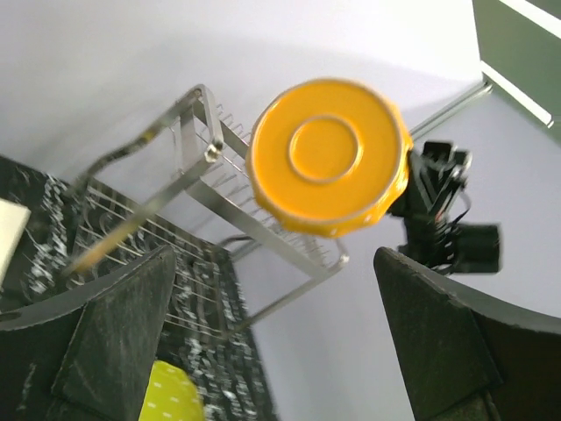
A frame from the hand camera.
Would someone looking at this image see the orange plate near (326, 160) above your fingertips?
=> Yes.
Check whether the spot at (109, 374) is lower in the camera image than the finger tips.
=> Yes.
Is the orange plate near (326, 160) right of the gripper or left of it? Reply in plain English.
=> With respect to the fingers, the orange plate near (326, 160) is located on the right.
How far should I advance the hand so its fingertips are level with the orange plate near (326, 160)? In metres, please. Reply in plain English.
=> Depth-wise, along the approach, the orange plate near (326, 160) lies in front of the fingers by 0.206 metres.
